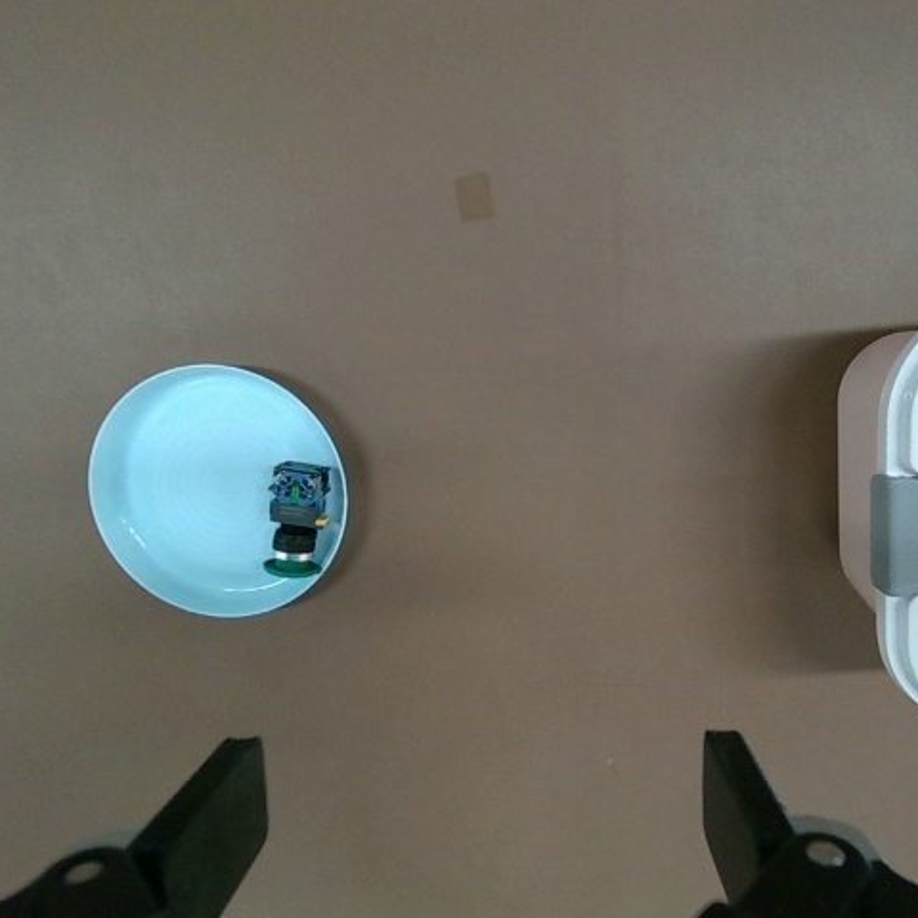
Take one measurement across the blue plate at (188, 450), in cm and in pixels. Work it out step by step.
True size ~ 18.4 cm
Edge pixels: (124, 397), (310, 584)
Size in the image = sqrt((310 - 124)**2 + (584 - 397)**2) = 264 px
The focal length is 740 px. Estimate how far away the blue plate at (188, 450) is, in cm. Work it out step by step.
Distance = focal length * true size / size in the image = 740 * 18.4 / 264 = 51.6 cm
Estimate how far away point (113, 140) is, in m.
0.49
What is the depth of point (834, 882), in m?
0.10
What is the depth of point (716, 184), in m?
0.49
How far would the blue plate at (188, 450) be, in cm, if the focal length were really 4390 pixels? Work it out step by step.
Distance = focal length * true size / size in the image = 4390 * 18.4 / 264 = 306.0 cm
